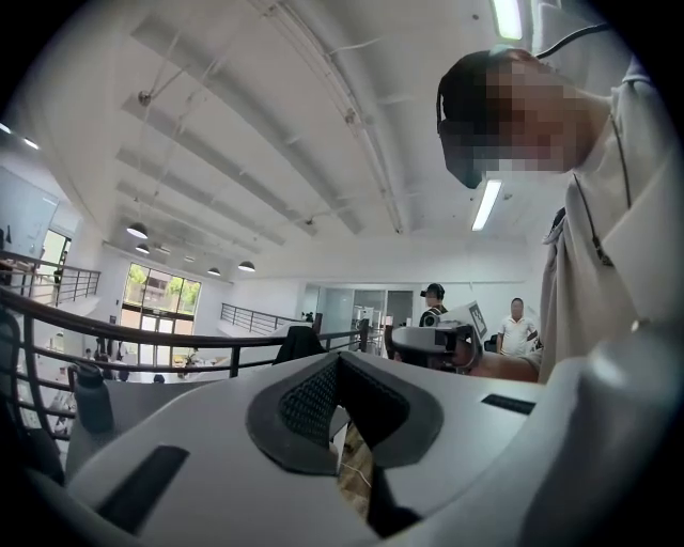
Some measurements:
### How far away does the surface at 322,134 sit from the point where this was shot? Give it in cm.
185.1 centimeters

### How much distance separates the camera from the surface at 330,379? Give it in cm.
9.3 centimeters

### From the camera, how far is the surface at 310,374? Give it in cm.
7.6 centimeters

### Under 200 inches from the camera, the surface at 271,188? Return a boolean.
true

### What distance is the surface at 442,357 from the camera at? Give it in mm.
176 millimeters

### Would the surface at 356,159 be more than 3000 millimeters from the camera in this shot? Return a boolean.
false

